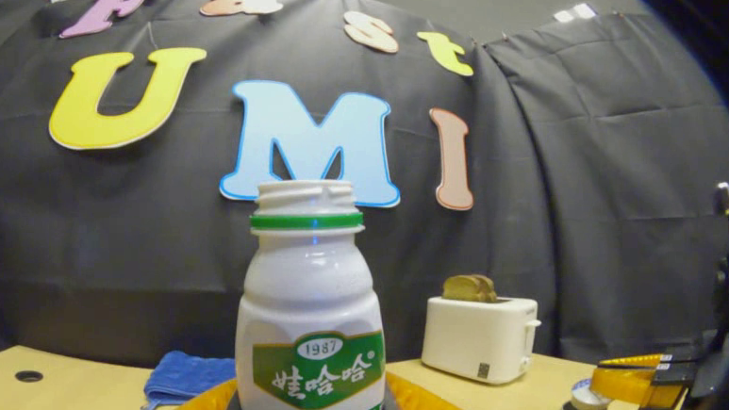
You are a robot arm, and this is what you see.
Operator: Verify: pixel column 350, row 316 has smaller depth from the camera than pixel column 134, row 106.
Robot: yes
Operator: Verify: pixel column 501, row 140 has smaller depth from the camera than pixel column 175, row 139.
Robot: no
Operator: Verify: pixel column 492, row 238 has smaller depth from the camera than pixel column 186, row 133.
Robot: no
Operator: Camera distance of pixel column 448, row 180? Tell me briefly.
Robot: That's 725 mm.
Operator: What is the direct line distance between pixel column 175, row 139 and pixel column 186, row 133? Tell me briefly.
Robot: My estimate is 24 mm.
